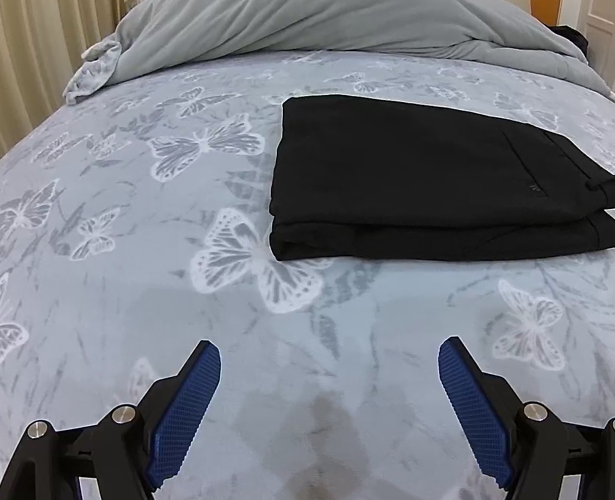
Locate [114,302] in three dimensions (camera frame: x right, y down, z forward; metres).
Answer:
(-0.142, 0.037, 0.216)

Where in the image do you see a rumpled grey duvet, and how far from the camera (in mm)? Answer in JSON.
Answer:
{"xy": [329, 12], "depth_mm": 641}

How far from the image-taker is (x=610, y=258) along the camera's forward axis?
217 millimetres

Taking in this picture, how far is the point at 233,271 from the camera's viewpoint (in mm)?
234

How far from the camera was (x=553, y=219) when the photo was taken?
0.22 m

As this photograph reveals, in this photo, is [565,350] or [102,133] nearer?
[565,350]

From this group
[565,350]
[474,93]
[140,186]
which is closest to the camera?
[565,350]

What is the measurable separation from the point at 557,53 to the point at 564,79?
11.9 cm

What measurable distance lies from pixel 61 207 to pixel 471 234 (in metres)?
0.42

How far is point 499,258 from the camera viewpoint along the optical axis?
0.22 metres

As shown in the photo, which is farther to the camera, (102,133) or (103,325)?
(102,133)

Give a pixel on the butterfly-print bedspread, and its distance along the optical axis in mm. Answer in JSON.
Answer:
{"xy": [111, 272], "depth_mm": 237}

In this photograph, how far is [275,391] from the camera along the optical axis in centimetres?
17.0

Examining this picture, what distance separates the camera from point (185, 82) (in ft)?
1.98

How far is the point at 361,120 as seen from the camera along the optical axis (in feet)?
1.04

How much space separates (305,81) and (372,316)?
1.589 ft

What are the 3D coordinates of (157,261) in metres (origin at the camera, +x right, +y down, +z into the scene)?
(-0.117, 0.008, 0.244)

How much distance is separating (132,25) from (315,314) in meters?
0.92

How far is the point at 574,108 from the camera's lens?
529mm

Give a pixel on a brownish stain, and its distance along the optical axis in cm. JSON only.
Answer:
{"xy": [318, 484], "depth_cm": 13.3}
